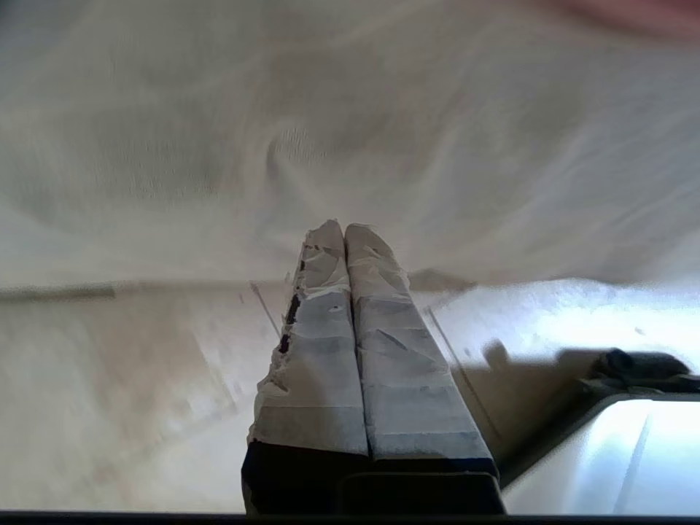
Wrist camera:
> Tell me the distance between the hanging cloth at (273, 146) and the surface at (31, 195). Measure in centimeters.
Approx. 7.9cm.
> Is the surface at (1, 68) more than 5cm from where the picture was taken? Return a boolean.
True
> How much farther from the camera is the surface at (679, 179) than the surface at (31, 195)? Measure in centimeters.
Approx. 2.7cm.
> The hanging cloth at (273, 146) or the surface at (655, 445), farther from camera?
The surface at (655, 445).
